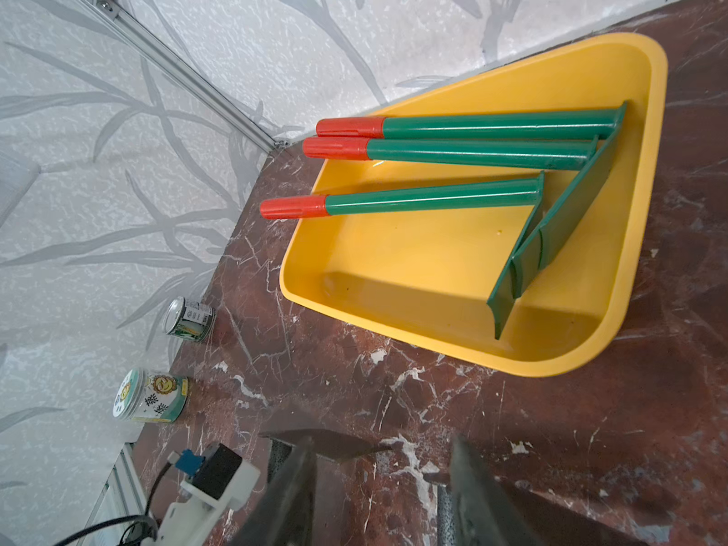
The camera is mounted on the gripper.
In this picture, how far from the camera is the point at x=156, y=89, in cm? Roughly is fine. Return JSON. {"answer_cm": 68}
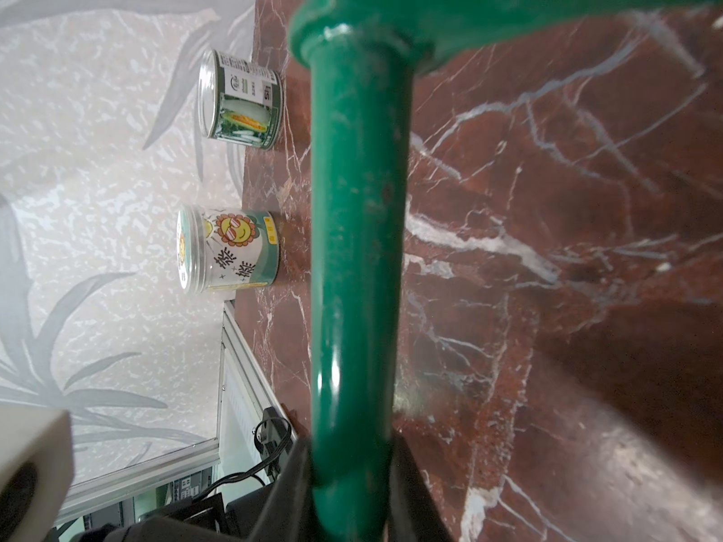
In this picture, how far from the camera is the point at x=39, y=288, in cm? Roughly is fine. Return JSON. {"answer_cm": 36}
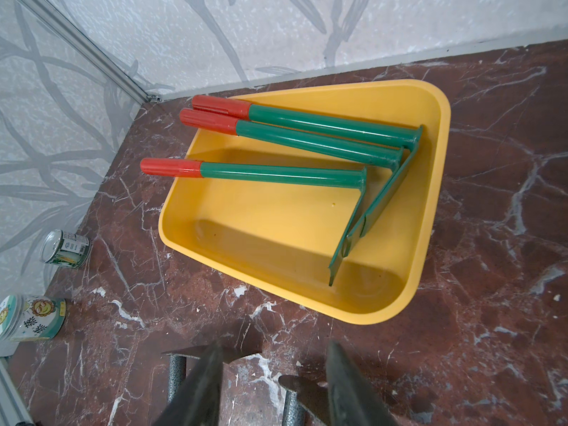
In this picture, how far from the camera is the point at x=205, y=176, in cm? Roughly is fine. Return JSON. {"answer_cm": 35}
